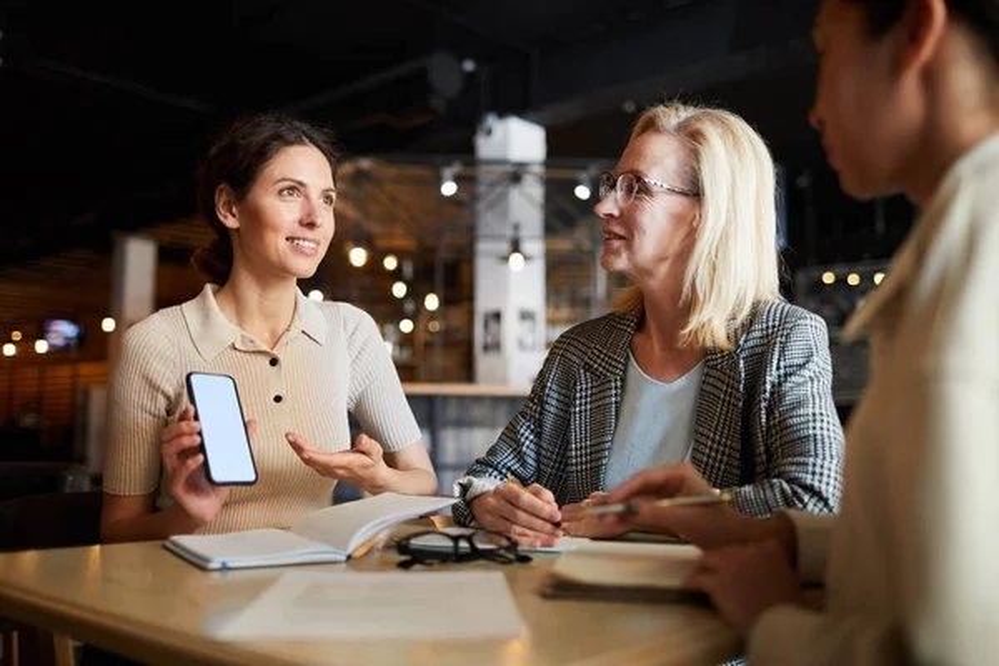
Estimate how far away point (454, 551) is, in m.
1.243
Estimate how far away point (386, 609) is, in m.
0.858
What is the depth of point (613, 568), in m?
0.970
